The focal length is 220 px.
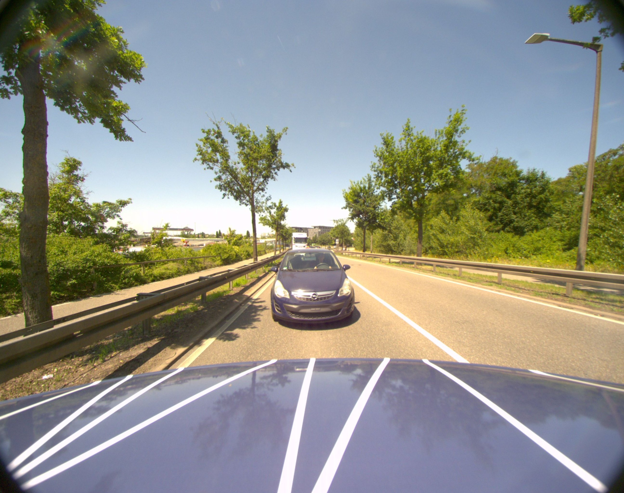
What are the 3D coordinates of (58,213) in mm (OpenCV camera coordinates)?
(-9116, -1280, 7840)

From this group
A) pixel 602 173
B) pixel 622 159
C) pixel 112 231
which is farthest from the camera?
pixel 602 173

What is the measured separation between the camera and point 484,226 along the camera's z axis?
835 inches

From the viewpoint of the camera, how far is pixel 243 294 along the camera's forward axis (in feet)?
23.1

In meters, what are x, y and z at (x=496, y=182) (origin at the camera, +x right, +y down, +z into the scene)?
(20.43, -7.38, 24.41)

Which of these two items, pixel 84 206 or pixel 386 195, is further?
pixel 386 195

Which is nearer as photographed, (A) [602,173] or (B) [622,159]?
(B) [622,159]

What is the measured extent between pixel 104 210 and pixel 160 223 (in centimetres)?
1278

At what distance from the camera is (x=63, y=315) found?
16.8ft

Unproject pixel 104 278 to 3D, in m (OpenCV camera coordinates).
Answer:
(-6.99, 1.00, 7.35)

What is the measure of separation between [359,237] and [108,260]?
43.2 metres

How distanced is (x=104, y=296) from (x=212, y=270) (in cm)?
745

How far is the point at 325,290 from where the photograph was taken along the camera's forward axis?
4167 millimetres

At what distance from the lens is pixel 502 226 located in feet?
71.6

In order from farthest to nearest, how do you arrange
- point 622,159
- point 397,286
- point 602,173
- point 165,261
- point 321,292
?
point 602,173, point 622,159, point 165,261, point 397,286, point 321,292

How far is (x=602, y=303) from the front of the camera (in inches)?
218

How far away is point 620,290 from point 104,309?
458 inches

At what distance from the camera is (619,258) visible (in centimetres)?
980

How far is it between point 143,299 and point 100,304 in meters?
0.94

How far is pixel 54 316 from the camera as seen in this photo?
504 cm

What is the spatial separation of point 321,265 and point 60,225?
999 cm

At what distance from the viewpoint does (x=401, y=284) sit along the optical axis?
29.5 feet
